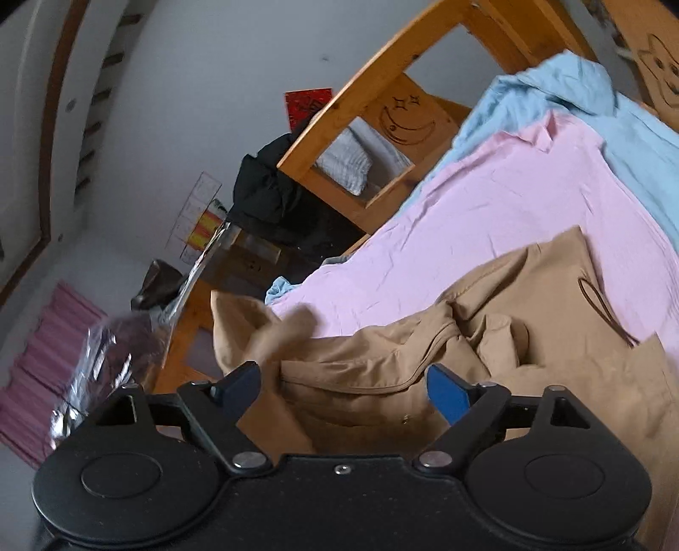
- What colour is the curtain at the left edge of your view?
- Dusky pink
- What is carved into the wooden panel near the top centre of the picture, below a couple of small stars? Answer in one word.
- Moon
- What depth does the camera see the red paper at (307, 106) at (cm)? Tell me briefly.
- Roughly 191 cm from the viewpoint.
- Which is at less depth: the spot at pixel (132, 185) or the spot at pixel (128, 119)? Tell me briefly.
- The spot at pixel (128, 119), I think.
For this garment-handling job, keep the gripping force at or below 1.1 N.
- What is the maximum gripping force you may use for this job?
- The maximum gripping force I may use is 1.1 N.
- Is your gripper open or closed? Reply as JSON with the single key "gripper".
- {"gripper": "open"}
